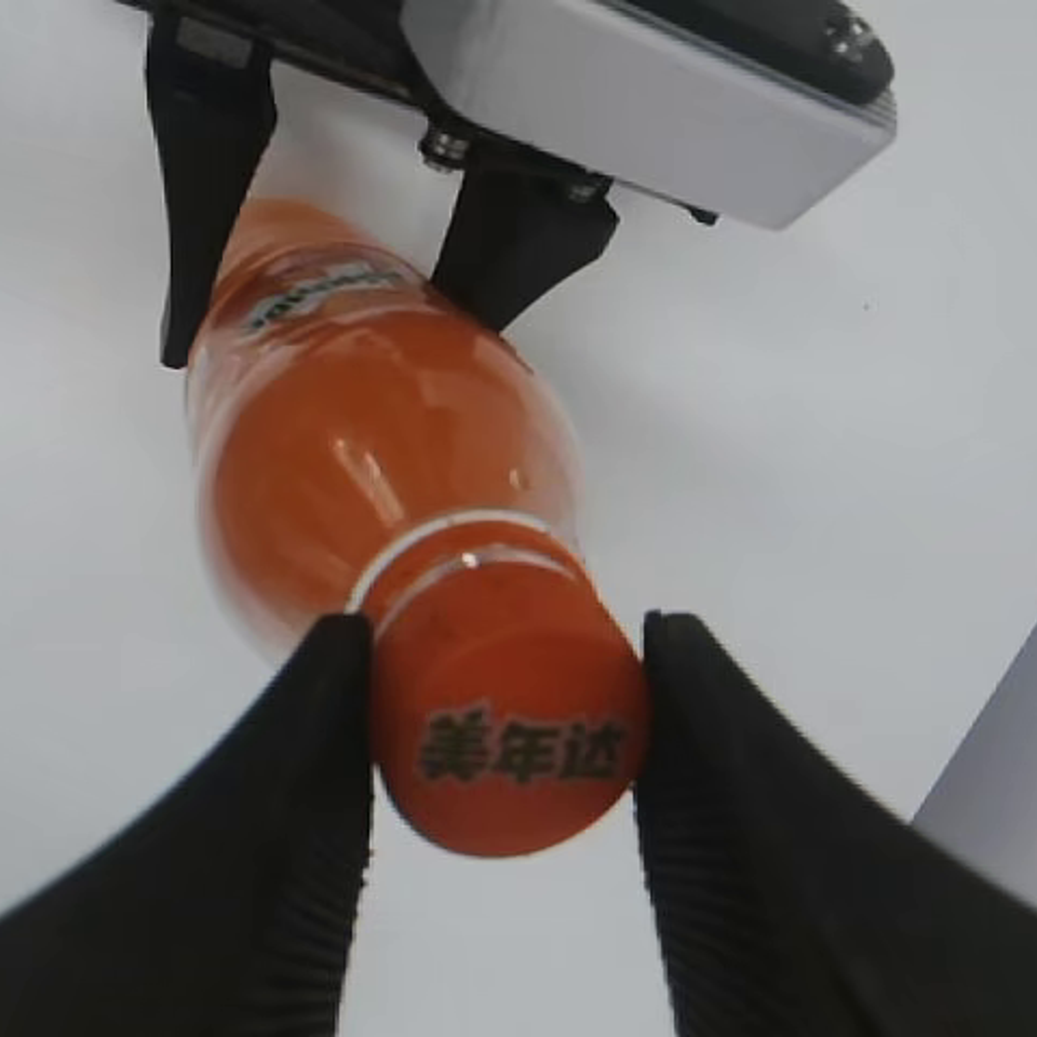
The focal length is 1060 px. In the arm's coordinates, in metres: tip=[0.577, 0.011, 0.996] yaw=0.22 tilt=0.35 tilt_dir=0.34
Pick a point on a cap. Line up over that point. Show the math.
Cap: at (506, 722)
Spot straight below the gripper: (510, 701)
Offset right in the image ≈ -0.006 m
Offset up in the image ≈ 0.008 m
Image right, in the arm's axes = (cos(yaw), sin(yaw)) = (cos(0.22), sin(0.22)) = (0.976, 0.218)
Image up, in the arm's axes = (-sin(yaw), cos(yaw)) = (-0.218, 0.976)
Move = offset right × image right + offset up × image up = -0.006 × (0.976, 0.218) + 0.008 × (-0.218, 0.976) = (-0.008, 0.006) m
Target = tip + move = (0.577, 0.011) + (-0.008, 0.006) = (0.569, 0.017) m
Length of the move = √((-0.008)² + 0.006²) = 0.010 m
Lined up to begin with (within 0.02 m)? 0.010 < 0.02, so yes
